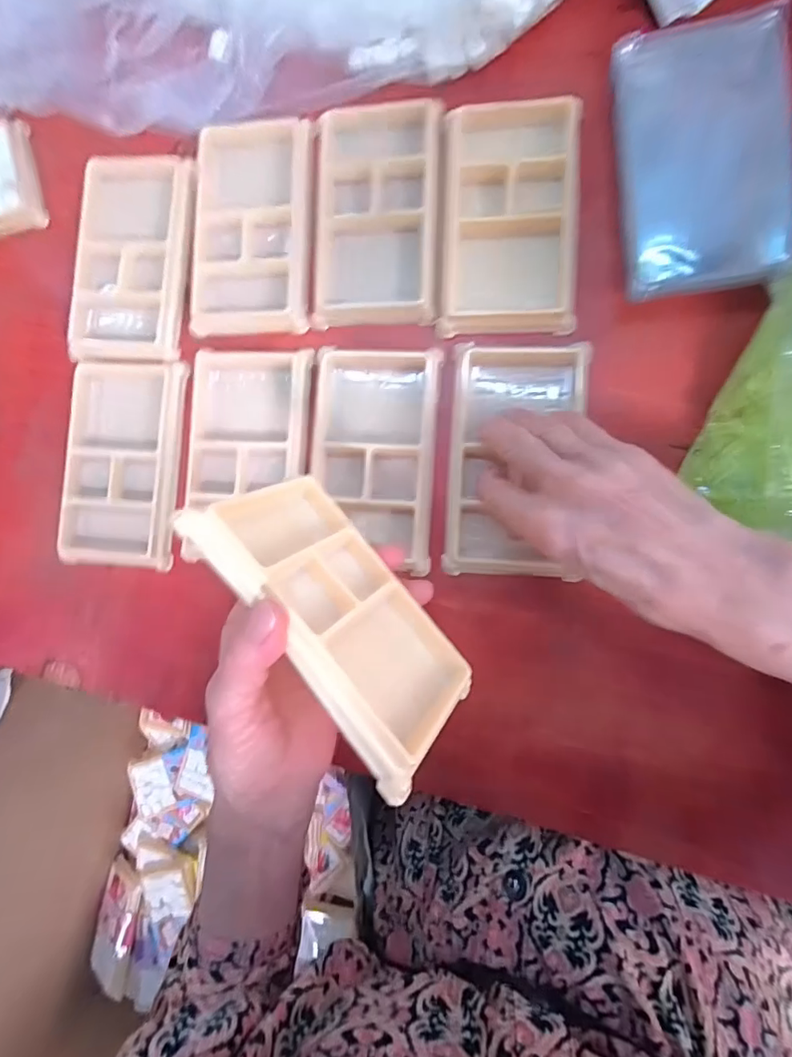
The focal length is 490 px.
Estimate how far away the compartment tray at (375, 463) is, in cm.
30.1
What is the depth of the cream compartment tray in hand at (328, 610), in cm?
21.1
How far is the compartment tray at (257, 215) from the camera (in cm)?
31.6
